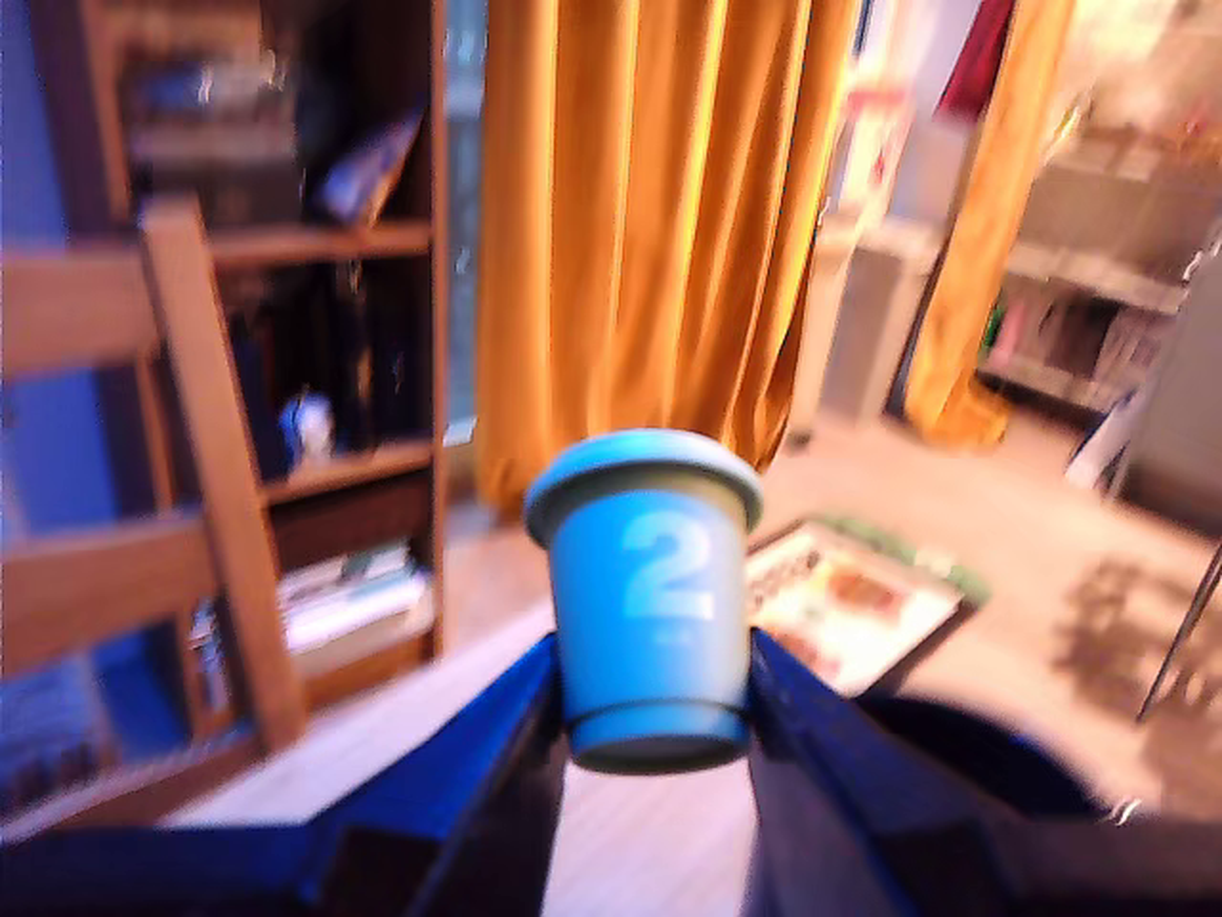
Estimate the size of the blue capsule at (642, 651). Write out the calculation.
Actual size ~ 4.7 cm
Endpoints: (642, 428), (642, 774)
Apparent size = 774 - 428 = 346 px
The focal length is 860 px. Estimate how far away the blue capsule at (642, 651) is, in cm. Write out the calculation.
Depth = focal length * actual size / apparent size = 860 * 4.7 / 346 = 11.7 cm
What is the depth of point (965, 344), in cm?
235.9
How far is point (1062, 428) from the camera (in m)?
2.67
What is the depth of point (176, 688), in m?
1.22
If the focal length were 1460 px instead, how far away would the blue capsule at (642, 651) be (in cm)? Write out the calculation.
Depth = focal length * actual size / apparent size = 1460 * 4.7 / 346 = 19.8 cm
